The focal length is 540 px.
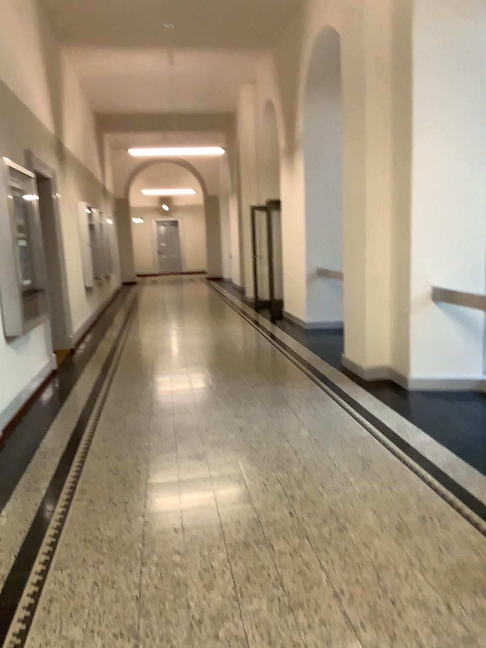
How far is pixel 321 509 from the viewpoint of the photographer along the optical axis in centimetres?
292

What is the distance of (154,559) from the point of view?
2.52 m

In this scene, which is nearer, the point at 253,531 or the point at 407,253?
the point at 253,531

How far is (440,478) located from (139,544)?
177 centimetres

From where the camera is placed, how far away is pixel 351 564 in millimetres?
2420

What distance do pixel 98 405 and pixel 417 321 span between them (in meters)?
3.00

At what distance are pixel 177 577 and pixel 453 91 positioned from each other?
14.0ft

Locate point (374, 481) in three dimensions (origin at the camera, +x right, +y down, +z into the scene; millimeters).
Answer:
(778, 946, 3219)

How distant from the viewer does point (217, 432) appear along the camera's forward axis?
4.15m

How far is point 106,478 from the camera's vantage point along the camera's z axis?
3.42 metres

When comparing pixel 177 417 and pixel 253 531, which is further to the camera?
pixel 177 417

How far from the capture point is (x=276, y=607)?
2.17m

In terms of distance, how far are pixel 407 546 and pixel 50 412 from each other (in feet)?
11.1

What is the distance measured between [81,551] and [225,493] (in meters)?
0.87

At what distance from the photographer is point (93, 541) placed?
106 inches

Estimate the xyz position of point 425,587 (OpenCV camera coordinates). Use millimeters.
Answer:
(756, 1106, 2254)

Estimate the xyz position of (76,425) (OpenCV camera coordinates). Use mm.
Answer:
(-1386, 851, 4457)

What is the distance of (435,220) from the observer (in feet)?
15.5

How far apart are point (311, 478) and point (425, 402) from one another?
5.94ft

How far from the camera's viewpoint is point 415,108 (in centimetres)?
470
